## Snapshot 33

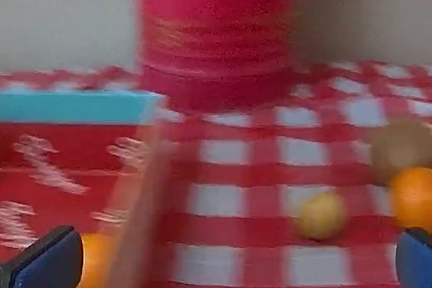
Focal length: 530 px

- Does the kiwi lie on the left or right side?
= right
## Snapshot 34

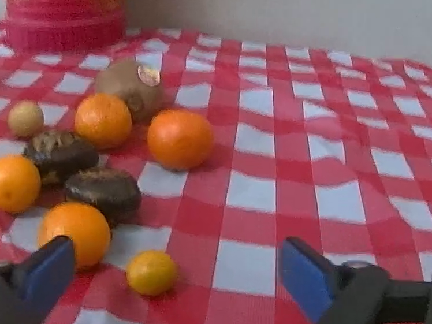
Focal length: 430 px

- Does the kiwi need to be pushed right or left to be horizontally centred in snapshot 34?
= right
